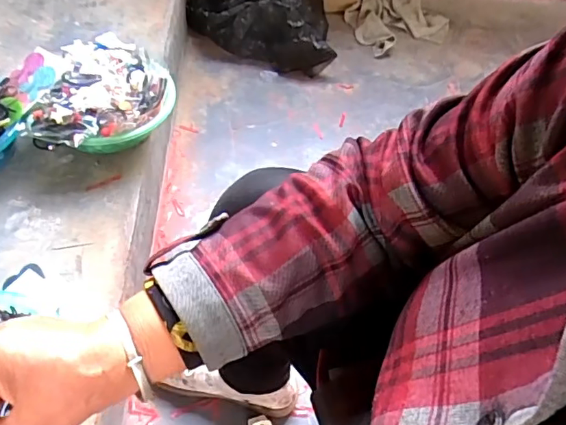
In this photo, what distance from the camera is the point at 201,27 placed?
1.368 meters

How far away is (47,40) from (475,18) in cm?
131.0

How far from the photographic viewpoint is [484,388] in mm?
218

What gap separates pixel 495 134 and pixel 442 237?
7.6cm

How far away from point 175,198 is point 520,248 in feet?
2.841

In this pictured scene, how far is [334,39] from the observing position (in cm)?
143.9

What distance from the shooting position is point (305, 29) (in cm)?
126.3

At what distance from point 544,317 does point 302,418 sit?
0.637 meters

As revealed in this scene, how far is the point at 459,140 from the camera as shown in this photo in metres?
0.294

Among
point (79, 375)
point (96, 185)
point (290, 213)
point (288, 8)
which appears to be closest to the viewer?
point (79, 375)

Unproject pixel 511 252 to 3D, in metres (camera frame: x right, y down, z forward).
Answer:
(0.105, 0.018, 0.239)

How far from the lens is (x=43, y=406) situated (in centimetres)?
27.0

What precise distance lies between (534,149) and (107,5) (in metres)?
1.124

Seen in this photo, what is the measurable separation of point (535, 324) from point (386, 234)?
13.2cm

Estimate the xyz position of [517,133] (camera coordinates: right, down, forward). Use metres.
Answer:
(0.115, -0.040, 0.252)

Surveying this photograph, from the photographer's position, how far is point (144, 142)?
2.761 feet

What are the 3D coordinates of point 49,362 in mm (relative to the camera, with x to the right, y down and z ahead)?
(-131, 83, 275)

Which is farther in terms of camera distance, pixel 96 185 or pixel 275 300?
pixel 96 185

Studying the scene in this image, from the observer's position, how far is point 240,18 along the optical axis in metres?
1.275

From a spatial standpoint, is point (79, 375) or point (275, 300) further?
point (275, 300)

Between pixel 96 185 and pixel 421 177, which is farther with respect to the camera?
pixel 96 185

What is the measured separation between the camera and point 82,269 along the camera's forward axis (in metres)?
0.684

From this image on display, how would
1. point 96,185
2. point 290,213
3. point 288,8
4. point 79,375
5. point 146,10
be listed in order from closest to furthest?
point 79,375 → point 290,213 → point 96,185 → point 146,10 → point 288,8
